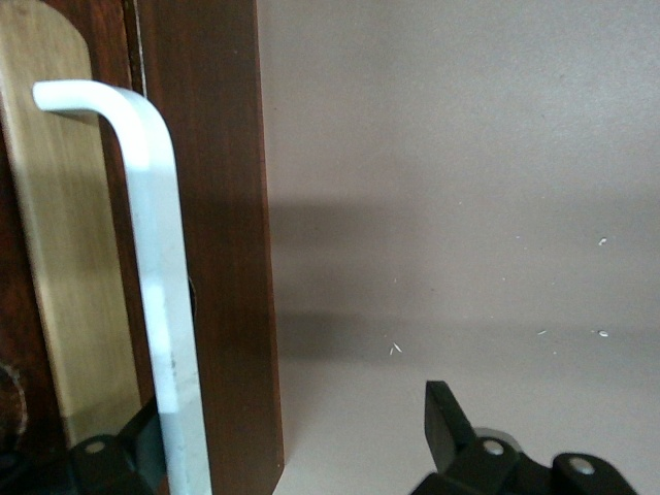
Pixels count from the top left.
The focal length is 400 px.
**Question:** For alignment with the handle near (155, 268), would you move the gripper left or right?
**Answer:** left

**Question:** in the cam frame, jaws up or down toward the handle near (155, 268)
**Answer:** up

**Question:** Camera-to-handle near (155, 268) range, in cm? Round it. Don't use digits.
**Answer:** eleven centimetres

